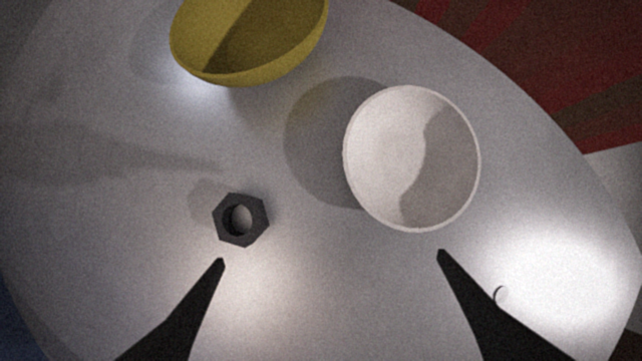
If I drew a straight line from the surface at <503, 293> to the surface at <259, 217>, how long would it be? 9.5 in
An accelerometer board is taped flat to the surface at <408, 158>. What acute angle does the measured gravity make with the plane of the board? 90 deg
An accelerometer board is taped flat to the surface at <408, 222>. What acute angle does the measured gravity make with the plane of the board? 31 deg
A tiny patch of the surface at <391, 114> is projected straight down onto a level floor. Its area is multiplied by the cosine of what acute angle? 39 deg
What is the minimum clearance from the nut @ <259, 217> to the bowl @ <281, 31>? 3.1 in
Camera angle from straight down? 5 deg
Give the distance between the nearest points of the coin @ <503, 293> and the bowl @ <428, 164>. 4.2 in
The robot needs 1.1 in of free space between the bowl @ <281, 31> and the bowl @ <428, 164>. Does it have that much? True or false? True
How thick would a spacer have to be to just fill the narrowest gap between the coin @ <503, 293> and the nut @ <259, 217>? 8.9 in
